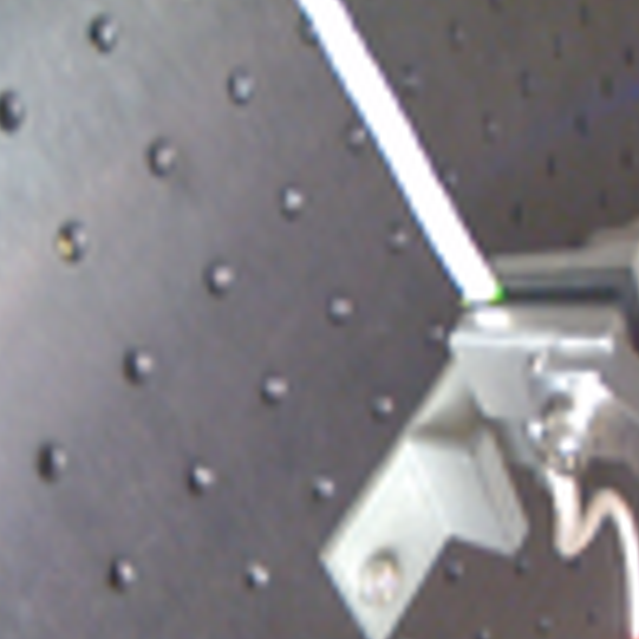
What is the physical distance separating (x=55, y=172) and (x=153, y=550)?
0.216 ft

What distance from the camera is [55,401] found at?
0.445 ft

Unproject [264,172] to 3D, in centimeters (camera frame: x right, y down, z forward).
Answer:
(-1.4, -2.7, 16.5)

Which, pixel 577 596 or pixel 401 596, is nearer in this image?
pixel 401 596

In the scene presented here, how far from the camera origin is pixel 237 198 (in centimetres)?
16.1

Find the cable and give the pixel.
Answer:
(368, 94)

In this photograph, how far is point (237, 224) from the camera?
16.1 cm

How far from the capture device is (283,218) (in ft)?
0.551

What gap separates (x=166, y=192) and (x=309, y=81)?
46mm

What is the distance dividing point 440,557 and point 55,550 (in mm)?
114

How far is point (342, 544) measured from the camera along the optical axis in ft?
0.572

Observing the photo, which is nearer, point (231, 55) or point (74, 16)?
point (74, 16)

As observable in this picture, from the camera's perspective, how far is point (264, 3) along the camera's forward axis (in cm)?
16.5

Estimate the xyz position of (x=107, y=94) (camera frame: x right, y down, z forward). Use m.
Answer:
(-0.046, -0.037, 0.142)

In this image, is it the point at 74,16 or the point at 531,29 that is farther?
the point at 531,29

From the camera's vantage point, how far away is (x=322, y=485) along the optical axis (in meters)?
0.177

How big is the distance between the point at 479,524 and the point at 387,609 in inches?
1.23

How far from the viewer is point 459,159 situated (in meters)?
0.204
